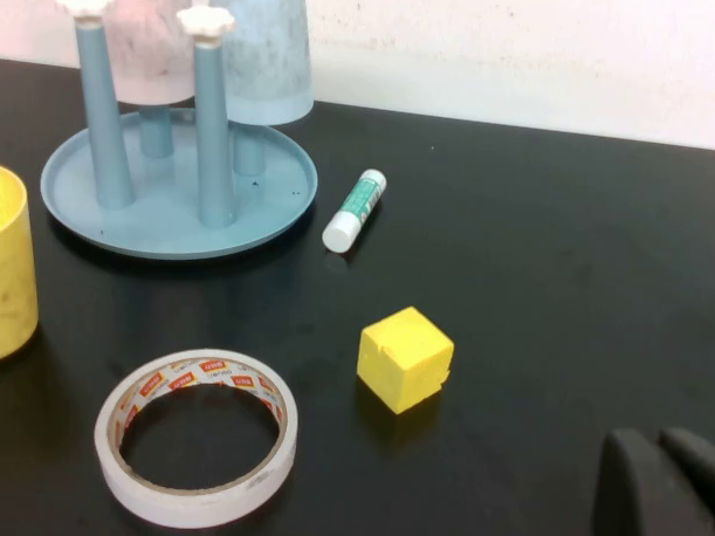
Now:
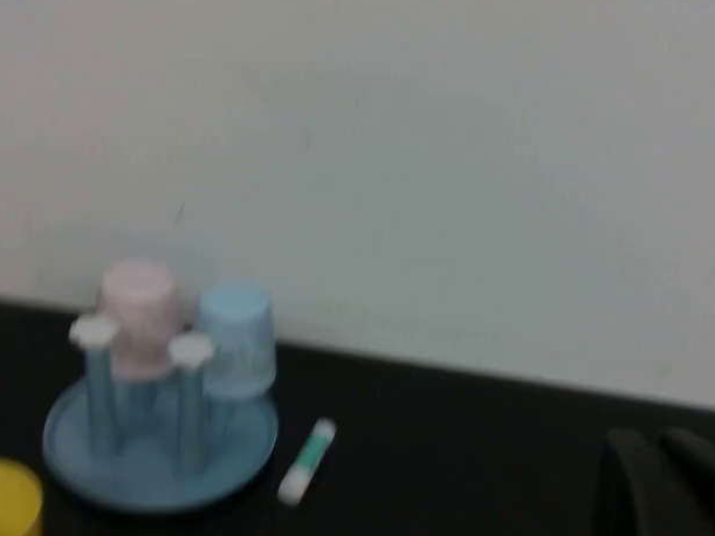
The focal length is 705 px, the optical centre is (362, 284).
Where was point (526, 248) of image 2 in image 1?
out of view
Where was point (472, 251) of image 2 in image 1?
out of view
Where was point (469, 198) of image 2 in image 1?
out of view
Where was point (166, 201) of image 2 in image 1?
out of view
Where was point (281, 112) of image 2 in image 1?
out of view
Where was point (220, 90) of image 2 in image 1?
out of view
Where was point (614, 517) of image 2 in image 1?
on the gripper
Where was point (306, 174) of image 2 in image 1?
out of view
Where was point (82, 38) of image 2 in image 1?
out of view
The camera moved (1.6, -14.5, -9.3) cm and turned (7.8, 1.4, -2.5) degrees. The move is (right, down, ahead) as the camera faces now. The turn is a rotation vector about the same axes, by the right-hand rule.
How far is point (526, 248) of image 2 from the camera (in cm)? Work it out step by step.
In image 1: out of view, so can't triangulate
Depth by eye ≈ 65.0 cm
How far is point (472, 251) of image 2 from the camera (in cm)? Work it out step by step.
In image 1: out of view, so can't triangulate
Depth by eye ≈ 65.7 cm
